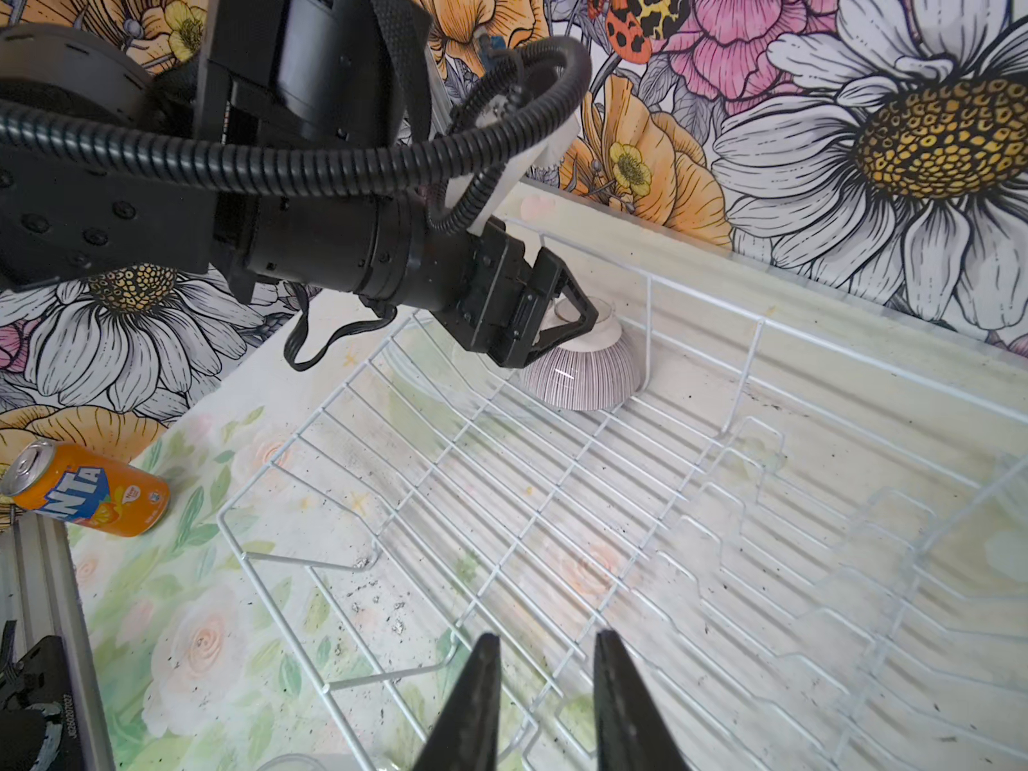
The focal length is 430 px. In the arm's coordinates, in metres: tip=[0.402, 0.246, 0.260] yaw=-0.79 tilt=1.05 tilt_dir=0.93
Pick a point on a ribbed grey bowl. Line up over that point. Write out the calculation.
Ribbed grey bowl: at (581, 381)
Going straight down, the gripper lands at: (634, 685)
Error right in the picture ≈ -0.015 m
Error up in the picture ≈ 0.197 m
Picture right, in the arm's axes = (cos(yaw), sin(yaw)) = (cos(-0.79), sin(-0.79)) = (0.704, -0.710)
Picture up, in the arm's axes = (-sin(yaw), cos(yaw)) = (0.710, 0.704)
Move = error right * picture right + error up * picture up = -0.015 * (0.704, -0.710) + 0.197 * (0.710, 0.704) = (0.129, 0.149) m
Goal = tip + move = (0.402, 0.246) + (0.129, 0.149) = (0.531, 0.395) m
Distance to move = sqrt(0.129^2 + 0.149^2) = 0.197 m
Lined up already (within 0.02 m)? 0.197 >= 0.02, so no
